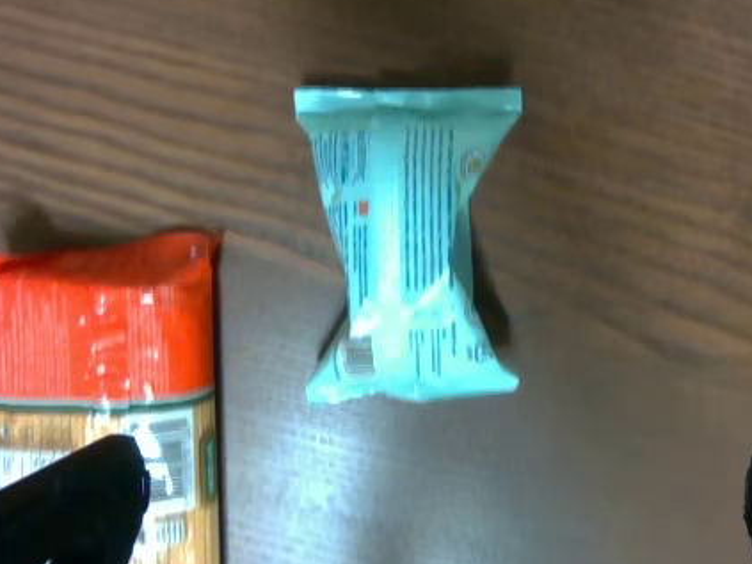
Moving straight along its axis, the tool tip reaches the level of the green snack pack at column 404, row 141 after 15.0cm.
The lateral offset of the green snack pack at column 404, row 141 from the gripper fingertips is 0.4cm to the left.
To point right at the green snack pack at column 404, row 141, the image-frame shift for the gripper is up.
